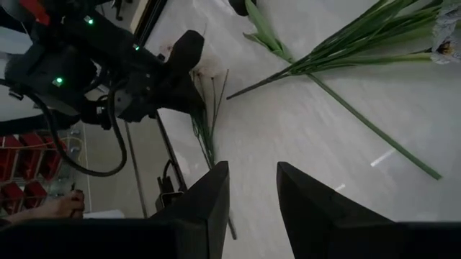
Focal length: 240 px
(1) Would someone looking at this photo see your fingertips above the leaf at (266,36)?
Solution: no
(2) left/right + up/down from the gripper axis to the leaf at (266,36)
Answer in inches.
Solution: 1.3 inches to the right and 2.5 inches up
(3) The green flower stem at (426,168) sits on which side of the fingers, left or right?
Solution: right
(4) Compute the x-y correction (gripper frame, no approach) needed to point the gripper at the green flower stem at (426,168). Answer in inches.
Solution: 5.6 inches to the right and 1.4 inches down
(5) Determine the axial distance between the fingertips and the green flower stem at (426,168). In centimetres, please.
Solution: 6.4 centimetres
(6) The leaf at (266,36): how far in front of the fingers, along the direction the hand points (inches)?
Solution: 8.9 inches
